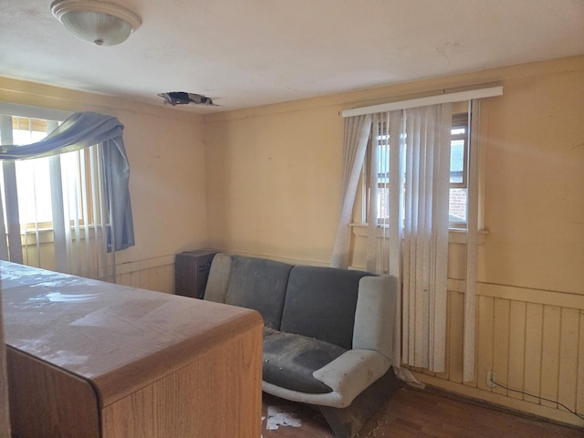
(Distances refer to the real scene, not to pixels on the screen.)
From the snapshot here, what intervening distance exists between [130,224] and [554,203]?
3.22 metres

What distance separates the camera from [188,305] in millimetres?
665

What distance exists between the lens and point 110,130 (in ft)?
9.85

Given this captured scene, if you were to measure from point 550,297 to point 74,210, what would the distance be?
3.47 m

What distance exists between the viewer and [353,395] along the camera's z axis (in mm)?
2199

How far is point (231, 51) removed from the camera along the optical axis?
208cm

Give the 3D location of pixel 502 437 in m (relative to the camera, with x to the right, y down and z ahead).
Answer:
(1.29, 1.34, 2.23)

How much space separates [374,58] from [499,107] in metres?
0.95

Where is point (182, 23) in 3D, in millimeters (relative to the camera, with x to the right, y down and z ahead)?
(-515, -916, 1706)

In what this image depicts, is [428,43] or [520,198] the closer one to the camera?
[428,43]

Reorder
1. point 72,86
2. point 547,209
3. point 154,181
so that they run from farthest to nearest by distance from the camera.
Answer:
point 154,181, point 72,86, point 547,209

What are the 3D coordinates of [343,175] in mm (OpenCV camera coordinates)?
(428, -360, 3025)

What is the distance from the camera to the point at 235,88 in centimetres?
290

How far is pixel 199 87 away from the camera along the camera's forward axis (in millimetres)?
2834

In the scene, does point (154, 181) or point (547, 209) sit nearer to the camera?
point (547, 209)

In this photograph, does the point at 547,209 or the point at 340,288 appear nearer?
the point at 547,209

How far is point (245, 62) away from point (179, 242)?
84.0 inches

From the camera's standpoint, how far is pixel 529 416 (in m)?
2.42

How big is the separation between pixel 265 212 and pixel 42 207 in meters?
1.84

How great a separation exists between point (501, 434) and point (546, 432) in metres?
0.30

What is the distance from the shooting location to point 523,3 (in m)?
1.54

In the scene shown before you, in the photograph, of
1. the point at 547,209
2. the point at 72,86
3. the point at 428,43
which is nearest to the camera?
the point at 428,43

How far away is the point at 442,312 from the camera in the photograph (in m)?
2.63
